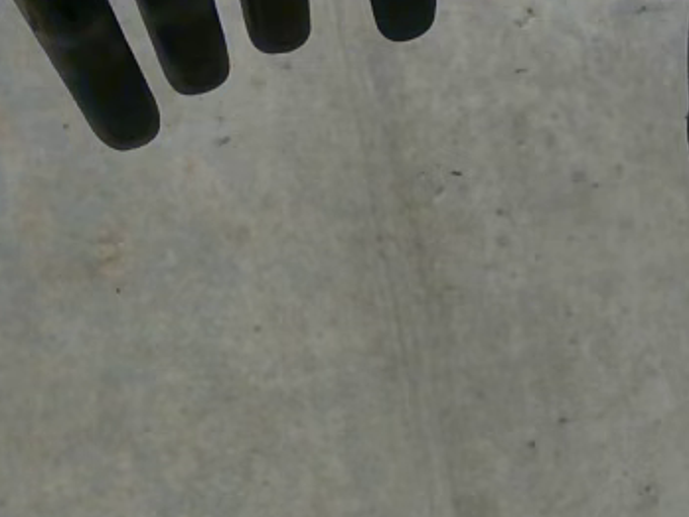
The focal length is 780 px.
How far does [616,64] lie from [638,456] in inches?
15.80

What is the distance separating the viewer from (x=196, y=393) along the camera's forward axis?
2.259ft

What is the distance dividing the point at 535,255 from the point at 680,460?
0.262 meters

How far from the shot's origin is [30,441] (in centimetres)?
66.4

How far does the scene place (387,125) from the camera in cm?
73.4

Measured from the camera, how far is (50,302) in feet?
2.212

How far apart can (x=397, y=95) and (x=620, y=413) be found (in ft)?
1.260

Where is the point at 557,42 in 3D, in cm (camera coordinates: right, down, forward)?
(21.4, -21.7, 76.8)

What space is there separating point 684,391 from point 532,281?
0.666ft

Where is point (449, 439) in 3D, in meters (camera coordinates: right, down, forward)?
(0.099, 0.171, 0.723)

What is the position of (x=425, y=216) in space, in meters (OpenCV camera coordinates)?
(0.077, -0.040, 0.734)

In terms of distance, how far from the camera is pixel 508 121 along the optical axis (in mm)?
754

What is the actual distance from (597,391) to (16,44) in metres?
0.618

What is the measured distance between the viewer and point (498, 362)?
0.736 meters

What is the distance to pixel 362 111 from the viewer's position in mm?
730

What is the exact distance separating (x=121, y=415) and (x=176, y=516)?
0.100 m

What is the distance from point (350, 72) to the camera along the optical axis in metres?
0.731

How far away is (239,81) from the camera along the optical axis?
2.338 feet
